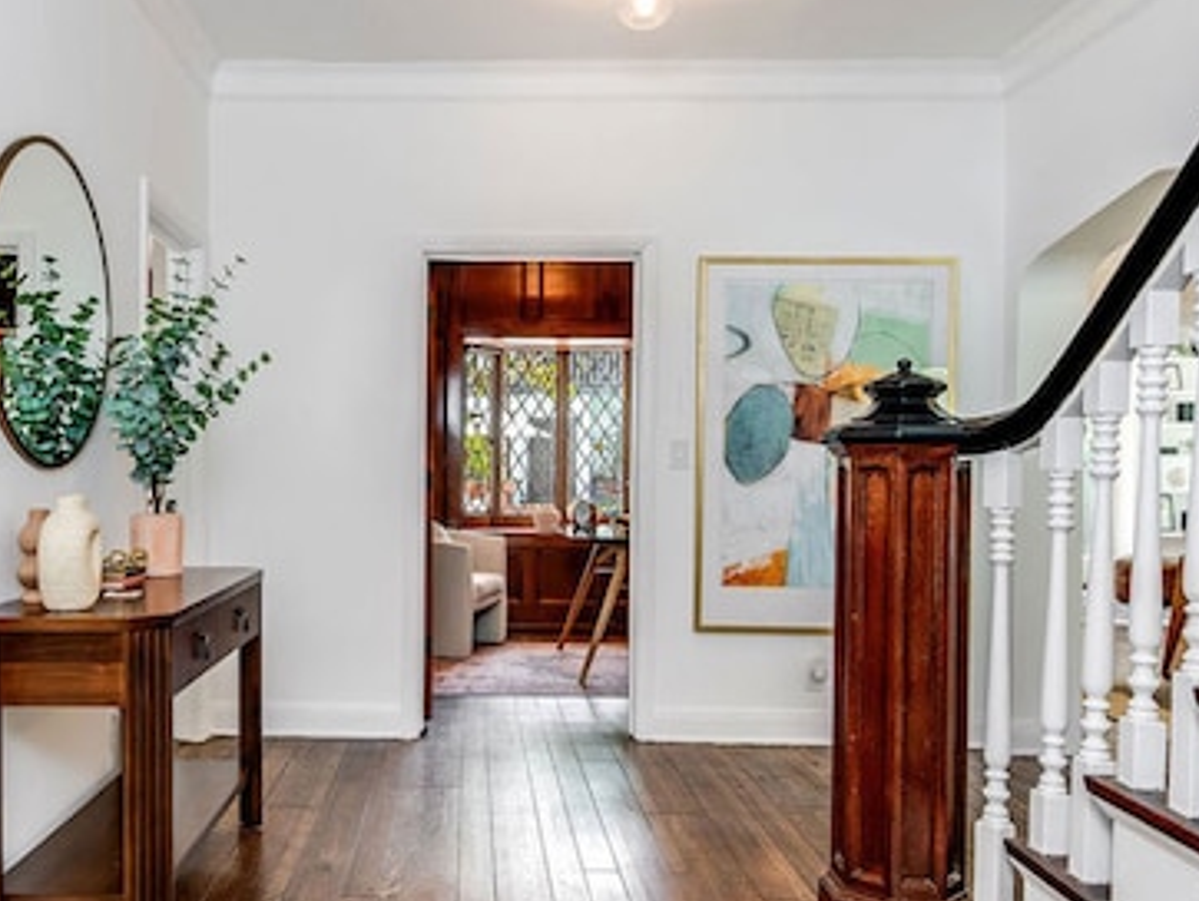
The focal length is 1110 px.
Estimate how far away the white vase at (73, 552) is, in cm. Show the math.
Endpoints: (69, 494), (69, 612)
Physical size ≈ 25.2 cm
Size in the image = 612 − 494 = 118 px
Distance = focal length × physical size / size in the image = 1110 × 25.2 / 118 = 237.1 cm
